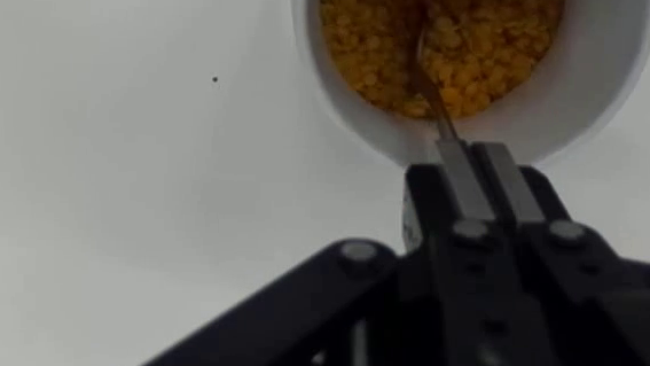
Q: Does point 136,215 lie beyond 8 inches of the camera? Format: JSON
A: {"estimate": true}
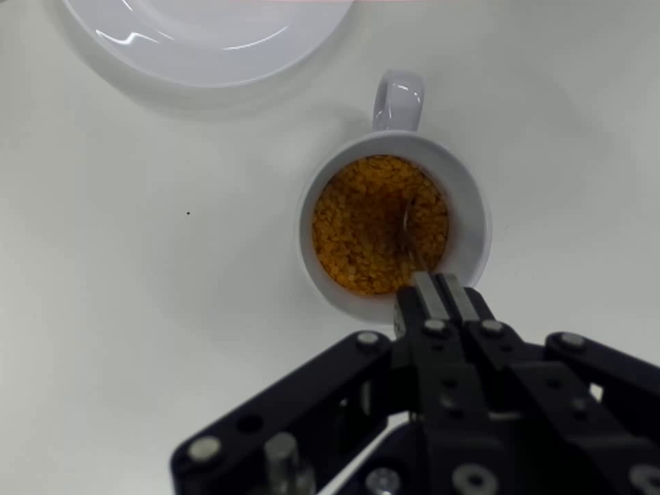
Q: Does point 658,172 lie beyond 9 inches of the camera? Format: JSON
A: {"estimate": true}
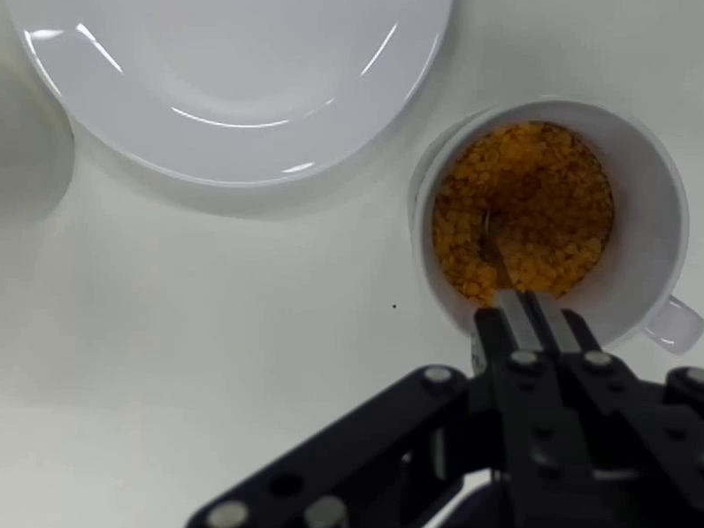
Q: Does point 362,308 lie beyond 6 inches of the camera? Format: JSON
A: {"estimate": true}
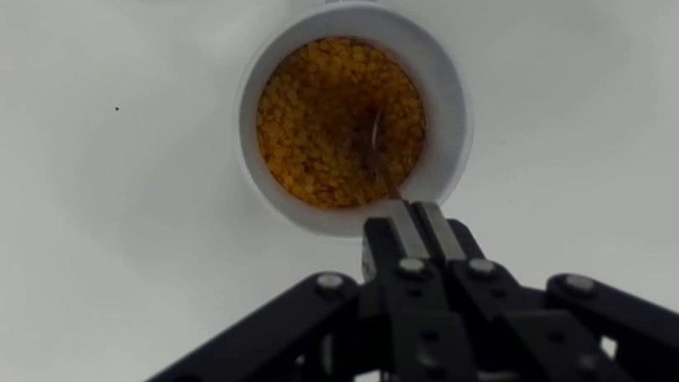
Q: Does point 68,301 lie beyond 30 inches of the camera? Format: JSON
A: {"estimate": false}
